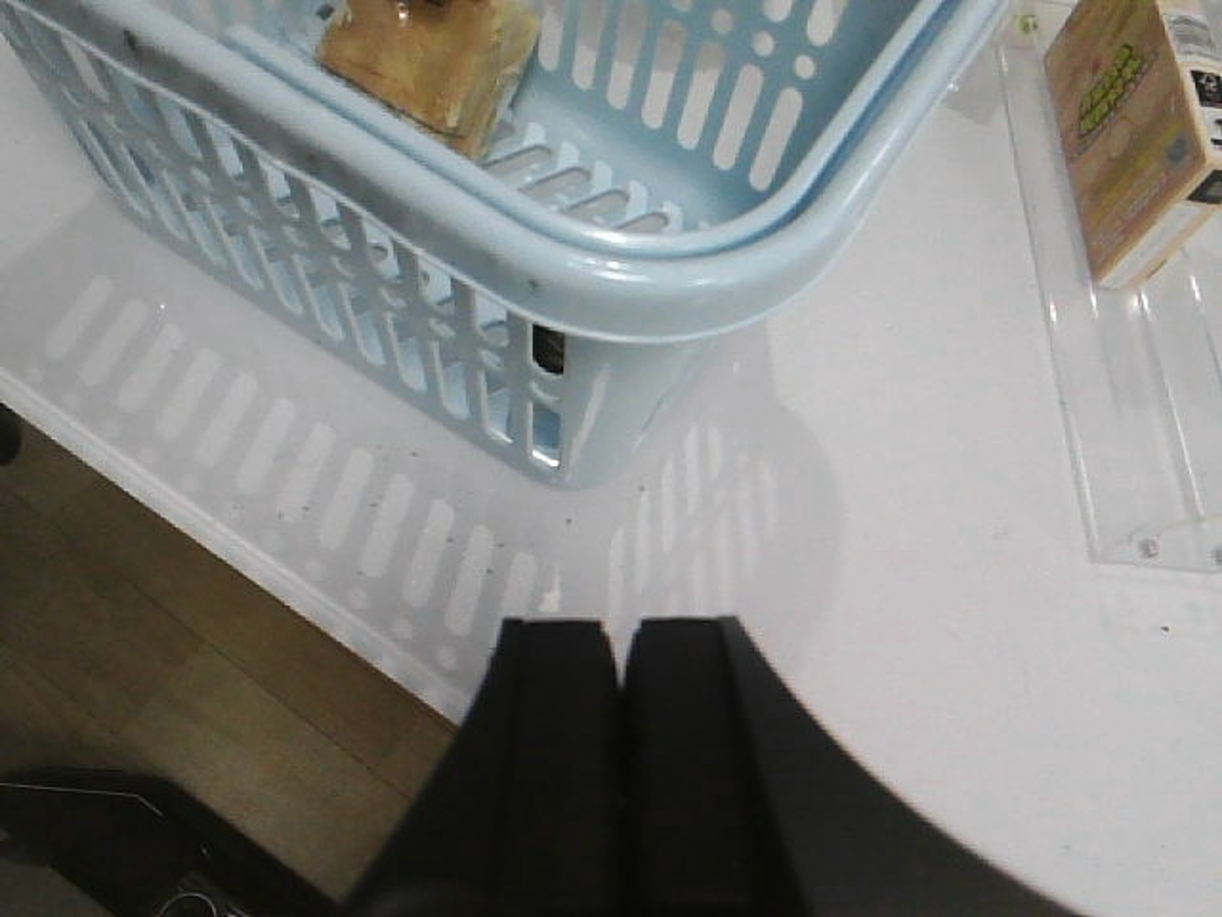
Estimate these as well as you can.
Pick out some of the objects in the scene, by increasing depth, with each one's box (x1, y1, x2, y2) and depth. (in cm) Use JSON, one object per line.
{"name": "brown wrapped snack", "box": [317, 0, 540, 159], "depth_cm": 38.9}
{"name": "small cardboard box", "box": [1044, 0, 1222, 287], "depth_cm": 43.2}
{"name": "clear plastic tray", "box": [999, 0, 1222, 571], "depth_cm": 43.8}
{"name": "light blue plastic basket", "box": [0, 0, 1004, 487], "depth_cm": 44.5}

